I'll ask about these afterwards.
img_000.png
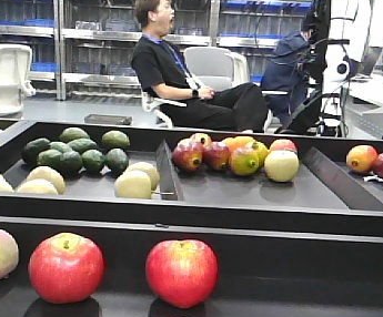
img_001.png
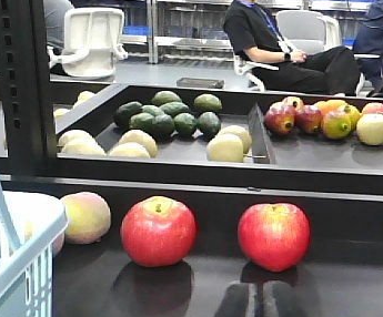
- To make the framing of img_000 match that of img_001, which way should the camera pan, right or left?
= left
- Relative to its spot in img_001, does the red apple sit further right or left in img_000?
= left
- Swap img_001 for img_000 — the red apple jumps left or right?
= left
